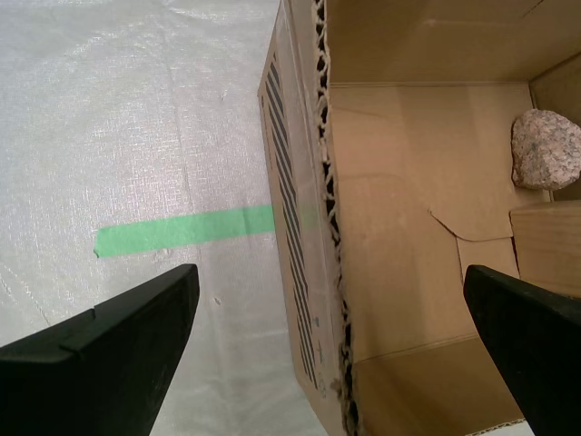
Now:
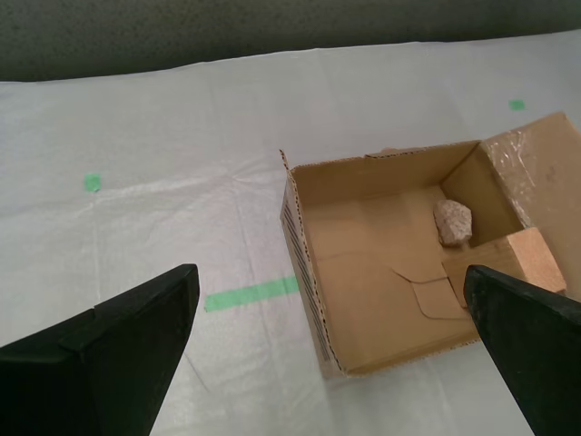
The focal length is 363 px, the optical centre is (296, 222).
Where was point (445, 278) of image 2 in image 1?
[508, 238]
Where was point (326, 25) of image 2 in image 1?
out of view
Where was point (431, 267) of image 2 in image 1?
[491, 216]
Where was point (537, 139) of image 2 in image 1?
out of view
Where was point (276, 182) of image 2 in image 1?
[247, 26]
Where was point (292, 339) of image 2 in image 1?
[249, 315]
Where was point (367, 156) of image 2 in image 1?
out of view
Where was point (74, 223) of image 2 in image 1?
out of view
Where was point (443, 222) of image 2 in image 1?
[530, 147]
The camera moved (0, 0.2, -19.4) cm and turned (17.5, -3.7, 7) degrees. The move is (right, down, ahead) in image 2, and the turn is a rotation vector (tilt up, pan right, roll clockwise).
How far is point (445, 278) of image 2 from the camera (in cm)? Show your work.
Same point in image 1: (508, 238)
Lens distortion: small
Corrected for the turn = (508, 238) rotated by (-17.5, 3.7, -7) degrees = (561, 326)
Disparity in x = 561 - 445 = 116 px
Pixels from centre = 561 - 296 = 265 px
Depth = (focal length * move right - pixels from centre * move ahead) / disparity = (363 * 0 - 265 * (-19.4)) / 116 = (0 - (-5141)) / 116 = 5141 / 116 = 44.3 cm
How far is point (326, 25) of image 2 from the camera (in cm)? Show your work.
Same point in image 1: out of view, so can't triangulate
Depth by eye: about 67.5 cm
